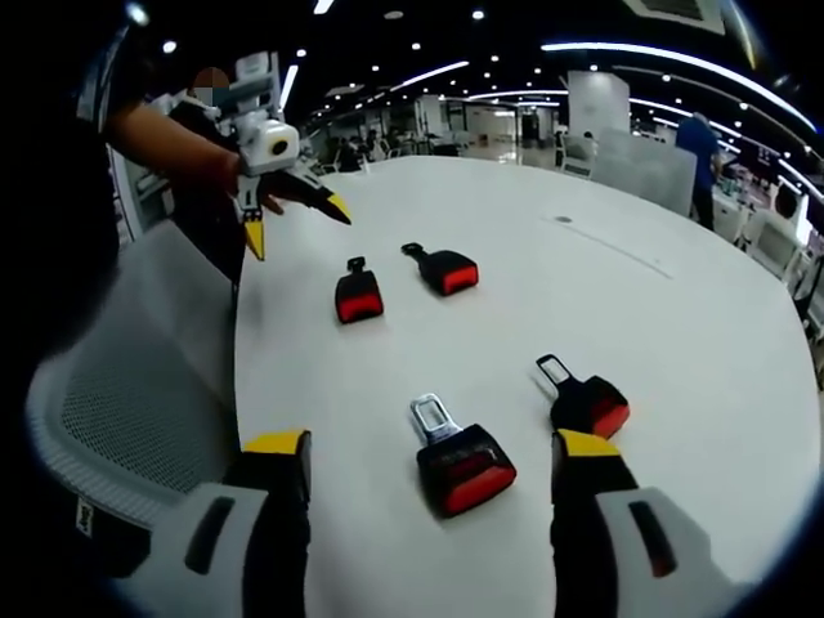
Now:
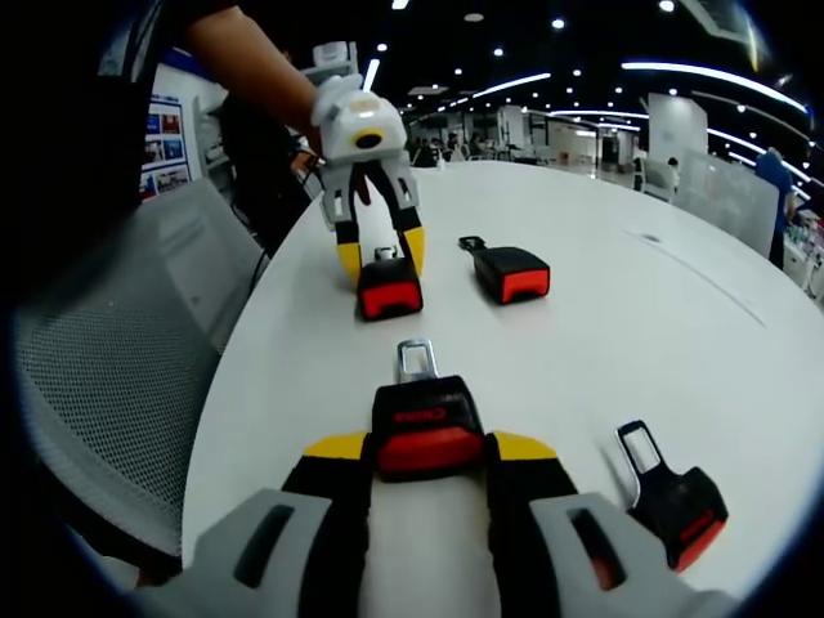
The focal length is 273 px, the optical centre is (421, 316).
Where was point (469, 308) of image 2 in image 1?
[419, 301]
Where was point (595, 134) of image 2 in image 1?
[514, 113]
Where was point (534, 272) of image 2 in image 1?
[466, 269]
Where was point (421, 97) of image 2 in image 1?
[338, 97]
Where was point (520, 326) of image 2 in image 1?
[460, 309]
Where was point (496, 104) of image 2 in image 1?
[413, 96]
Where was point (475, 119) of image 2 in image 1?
[392, 112]
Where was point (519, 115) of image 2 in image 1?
[436, 103]
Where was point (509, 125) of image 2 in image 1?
[426, 115]
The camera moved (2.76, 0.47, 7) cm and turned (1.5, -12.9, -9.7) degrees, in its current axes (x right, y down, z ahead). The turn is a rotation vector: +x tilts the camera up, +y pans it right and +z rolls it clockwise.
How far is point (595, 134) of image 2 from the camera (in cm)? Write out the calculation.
Match in image 1: (514, 113)
Lens distortion: too large to triangulate
Depth by eye ≈ 402.5 cm
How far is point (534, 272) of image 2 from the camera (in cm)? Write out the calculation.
Match in image 1: (466, 269)
Lens distortion: too large to triangulate
Depth by eye ≈ 19.5 cm
